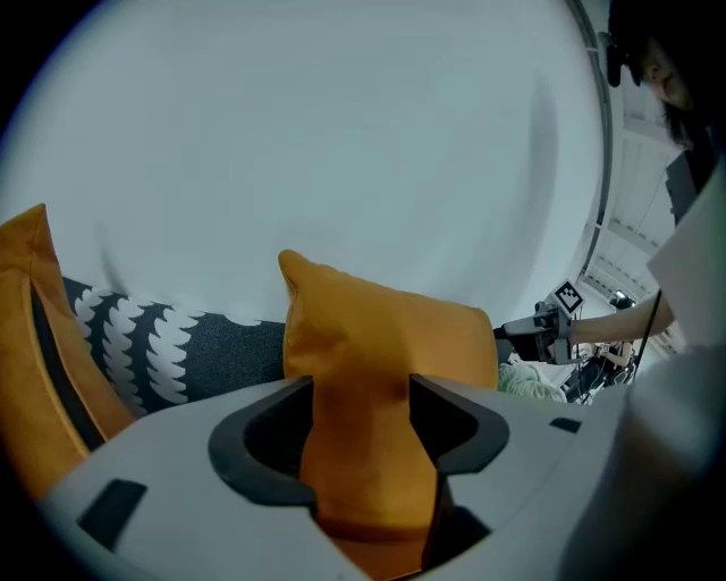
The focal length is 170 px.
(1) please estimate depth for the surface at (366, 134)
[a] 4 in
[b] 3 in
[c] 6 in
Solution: [c]
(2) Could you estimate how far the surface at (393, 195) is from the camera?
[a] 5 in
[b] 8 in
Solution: [b]
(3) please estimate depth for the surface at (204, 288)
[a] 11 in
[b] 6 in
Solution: [b]
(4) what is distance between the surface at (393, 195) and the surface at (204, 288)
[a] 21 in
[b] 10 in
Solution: [b]
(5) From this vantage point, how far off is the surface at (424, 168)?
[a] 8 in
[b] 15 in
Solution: [a]
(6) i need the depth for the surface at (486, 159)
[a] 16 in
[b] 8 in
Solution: [b]
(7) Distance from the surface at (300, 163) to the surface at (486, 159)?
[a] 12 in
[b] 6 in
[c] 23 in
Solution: [a]
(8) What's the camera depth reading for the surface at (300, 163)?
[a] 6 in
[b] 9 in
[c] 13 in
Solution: [a]
